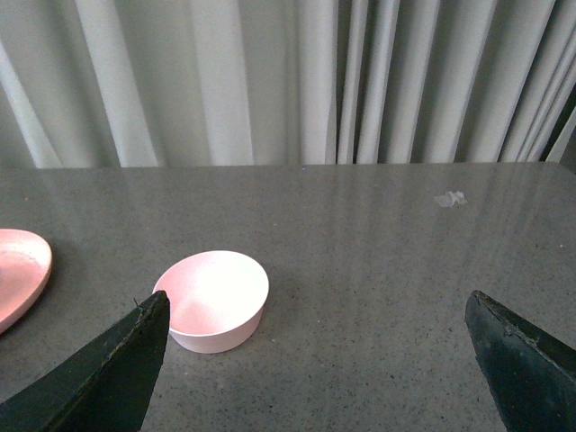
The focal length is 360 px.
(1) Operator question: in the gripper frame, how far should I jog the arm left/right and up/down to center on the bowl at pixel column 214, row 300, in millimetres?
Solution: left by 94 mm; down by 218 mm
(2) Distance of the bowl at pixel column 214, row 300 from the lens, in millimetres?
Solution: about 414 mm
